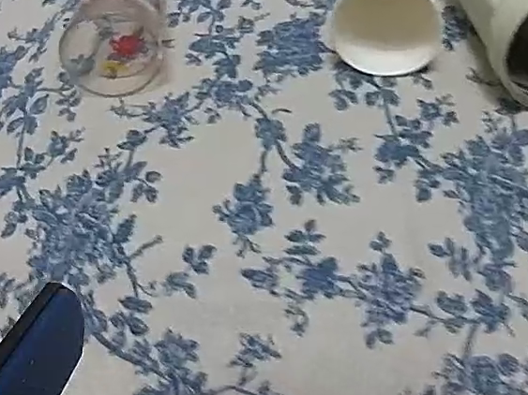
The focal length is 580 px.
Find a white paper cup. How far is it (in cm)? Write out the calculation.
Location: (387, 16)
Endpoints: (333, 8), (440, 8)
Size in pixels = 440 - 333 = 107 px
Physical size ≈ 6.6 cm
Depth = focal length · physical size / size in pixels = 580 · 6.6 / 107 = 35.8 cm
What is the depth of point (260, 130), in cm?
34.3
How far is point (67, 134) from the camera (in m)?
0.342
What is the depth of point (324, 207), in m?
0.305
